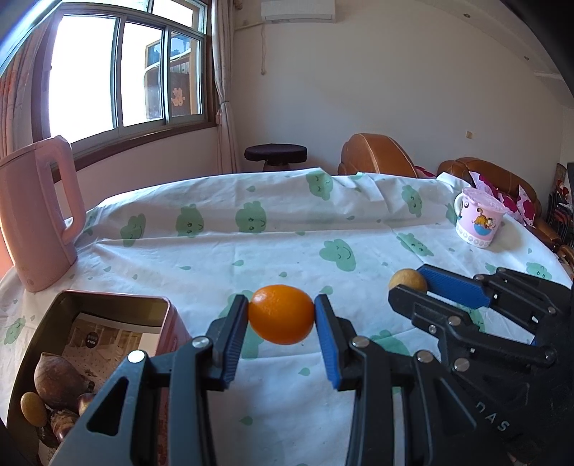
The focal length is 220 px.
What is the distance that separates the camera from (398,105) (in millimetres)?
1767

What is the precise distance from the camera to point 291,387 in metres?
0.13

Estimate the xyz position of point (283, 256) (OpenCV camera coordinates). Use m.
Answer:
(0.003, 0.013, 0.264)

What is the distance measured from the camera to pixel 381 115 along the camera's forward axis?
6.162 feet

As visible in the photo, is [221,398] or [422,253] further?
[422,253]

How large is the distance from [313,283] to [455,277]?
14.2 cm

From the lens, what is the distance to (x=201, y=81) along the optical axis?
62.14 inches

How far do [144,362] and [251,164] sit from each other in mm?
2372

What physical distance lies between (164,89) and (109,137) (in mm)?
674

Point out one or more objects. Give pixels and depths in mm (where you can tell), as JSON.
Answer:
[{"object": "pink tin box", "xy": [108, 299], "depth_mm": 144}, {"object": "dark stool", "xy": [275, 154], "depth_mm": 1818}, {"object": "pink electric kettle", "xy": [38, 215]}, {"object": "pink cartoon mug", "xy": [479, 217]}, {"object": "small orange fruit", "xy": [281, 314], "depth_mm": 110}]

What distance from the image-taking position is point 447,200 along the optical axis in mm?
357

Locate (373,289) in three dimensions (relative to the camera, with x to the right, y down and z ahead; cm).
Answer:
(9.7, 4.6, 21.1)

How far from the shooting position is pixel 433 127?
5.838 ft

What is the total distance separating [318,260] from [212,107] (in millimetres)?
2233

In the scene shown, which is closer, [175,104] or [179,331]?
[179,331]

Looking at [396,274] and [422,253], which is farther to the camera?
[422,253]

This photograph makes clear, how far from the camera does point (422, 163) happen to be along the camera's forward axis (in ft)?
6.72

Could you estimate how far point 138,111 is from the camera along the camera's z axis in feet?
3.53
